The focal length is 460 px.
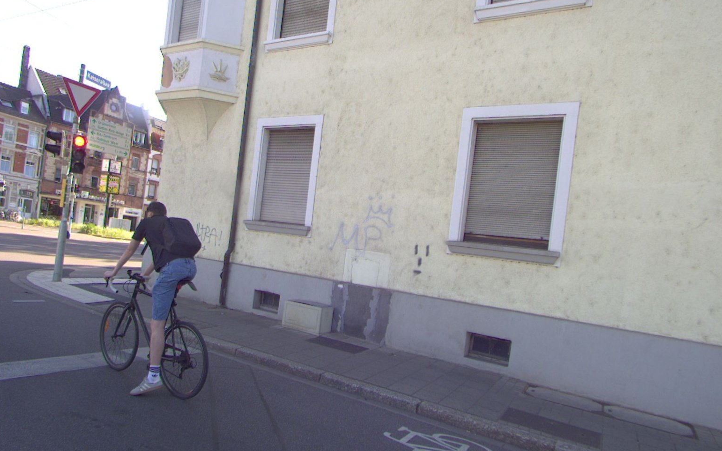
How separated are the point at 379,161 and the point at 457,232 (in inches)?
67.6

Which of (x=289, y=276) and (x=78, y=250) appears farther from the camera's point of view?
(x=78, y=250)

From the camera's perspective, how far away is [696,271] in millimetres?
5518

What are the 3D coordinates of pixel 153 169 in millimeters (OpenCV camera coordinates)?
(-30507, -7924, 66954)

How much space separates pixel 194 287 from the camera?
13.9 ft

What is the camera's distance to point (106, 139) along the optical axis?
10504 millimetres

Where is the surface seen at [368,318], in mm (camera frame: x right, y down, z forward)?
(107, 1430, 7330)

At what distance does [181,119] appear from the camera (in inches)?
386

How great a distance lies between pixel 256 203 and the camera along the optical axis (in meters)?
8.82

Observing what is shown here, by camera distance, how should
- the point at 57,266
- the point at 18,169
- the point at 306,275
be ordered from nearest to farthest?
the point at 306,275, the point at 57,266, the point at 18,169

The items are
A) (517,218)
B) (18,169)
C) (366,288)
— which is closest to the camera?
(517,218)

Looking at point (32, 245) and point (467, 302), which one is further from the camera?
point (32, 245)

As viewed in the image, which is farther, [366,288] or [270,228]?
[270,228]

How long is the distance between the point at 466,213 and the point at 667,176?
2.45 metres

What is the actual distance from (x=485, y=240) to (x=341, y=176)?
260 cm

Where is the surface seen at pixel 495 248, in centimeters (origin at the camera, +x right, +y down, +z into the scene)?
(184, 31, 647)

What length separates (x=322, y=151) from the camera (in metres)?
8.12

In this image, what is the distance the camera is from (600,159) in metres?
6.11

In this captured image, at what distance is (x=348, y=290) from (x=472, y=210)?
231cm

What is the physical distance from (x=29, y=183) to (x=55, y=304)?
55.5 m

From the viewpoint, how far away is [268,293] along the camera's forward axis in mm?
8610

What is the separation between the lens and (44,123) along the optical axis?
173 ft

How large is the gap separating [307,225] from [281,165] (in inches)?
54.7
